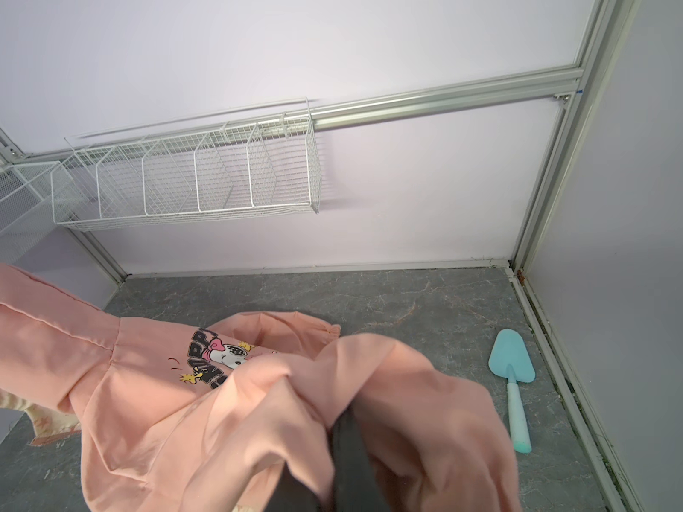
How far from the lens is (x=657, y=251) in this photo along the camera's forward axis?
0.407m

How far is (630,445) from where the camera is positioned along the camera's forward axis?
462mm

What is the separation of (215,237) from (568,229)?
32.19 inches

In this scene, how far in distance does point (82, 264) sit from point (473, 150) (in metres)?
1.084

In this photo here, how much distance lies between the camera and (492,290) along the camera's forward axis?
2.251 feet

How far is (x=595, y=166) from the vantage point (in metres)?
0.497

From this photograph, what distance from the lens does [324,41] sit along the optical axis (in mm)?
469

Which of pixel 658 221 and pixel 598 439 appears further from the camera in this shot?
pixel 598 439

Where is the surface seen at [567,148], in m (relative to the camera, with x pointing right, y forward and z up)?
(0.406, 0.543, 0.183)

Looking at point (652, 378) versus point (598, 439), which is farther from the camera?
point (598, 439)

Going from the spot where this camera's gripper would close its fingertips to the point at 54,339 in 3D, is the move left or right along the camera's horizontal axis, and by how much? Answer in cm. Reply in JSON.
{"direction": "left", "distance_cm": 22.9}

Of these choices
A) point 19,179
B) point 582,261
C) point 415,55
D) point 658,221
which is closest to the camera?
point 658,221

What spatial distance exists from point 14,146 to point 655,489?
1317mm

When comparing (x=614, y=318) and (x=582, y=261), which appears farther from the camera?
(x=582, y=261)

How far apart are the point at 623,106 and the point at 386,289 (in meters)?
0.499

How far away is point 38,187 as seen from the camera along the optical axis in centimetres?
61.3

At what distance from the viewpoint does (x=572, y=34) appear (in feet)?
1.487

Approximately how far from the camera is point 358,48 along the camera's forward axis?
0.474 meters

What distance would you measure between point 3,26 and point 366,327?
0.878m

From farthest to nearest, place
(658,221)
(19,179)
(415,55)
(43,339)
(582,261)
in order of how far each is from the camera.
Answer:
(19,179) → (582,261) → (415,55) → (658,221) → (43,339)

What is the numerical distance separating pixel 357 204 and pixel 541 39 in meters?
0.410

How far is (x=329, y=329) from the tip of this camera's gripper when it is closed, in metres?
0.556

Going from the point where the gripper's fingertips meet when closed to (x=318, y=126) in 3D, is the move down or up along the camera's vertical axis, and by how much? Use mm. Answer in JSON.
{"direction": "up", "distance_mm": 283}

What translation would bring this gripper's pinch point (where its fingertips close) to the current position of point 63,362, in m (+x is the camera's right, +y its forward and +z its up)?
(-0.220, 0.127, -0.034)

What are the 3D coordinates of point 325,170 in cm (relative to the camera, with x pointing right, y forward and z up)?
(-3.8, 63.5, 18.0)

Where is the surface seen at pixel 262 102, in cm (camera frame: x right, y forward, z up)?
(-15.4, 53.6, 27.8)

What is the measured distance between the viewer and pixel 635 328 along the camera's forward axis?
0.443 m
